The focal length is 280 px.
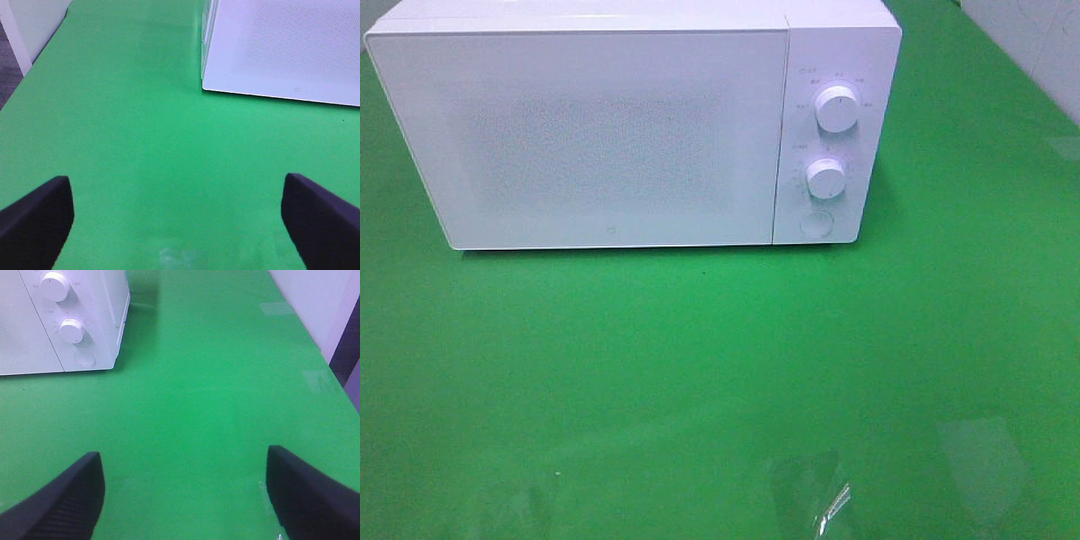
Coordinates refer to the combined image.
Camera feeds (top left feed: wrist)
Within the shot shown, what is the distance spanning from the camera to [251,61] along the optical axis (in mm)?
481

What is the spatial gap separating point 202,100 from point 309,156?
0.700 ft

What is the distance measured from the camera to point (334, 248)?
88 millimetres

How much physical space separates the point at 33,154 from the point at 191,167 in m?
0.25

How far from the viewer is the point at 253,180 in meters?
0.43

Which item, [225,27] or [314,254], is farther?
[225,27]

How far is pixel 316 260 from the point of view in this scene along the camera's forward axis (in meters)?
0.10

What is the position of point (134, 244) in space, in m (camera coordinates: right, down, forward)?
(-0.057, 0.155, 0.355)

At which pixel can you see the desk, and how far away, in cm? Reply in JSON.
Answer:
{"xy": [140, 141], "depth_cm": 46.8}

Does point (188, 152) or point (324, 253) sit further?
point (188, 152)

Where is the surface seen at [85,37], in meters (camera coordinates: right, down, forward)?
(-0.225, -0.205, 0.671)

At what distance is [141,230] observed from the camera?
36.7 cm

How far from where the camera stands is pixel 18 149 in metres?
0.44

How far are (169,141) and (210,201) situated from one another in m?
0.12

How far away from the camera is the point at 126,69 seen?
596 mm

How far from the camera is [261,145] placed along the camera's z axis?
478mm

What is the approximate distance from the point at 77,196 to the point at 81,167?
0.160 ft

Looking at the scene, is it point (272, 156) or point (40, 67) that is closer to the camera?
point (272, 156)
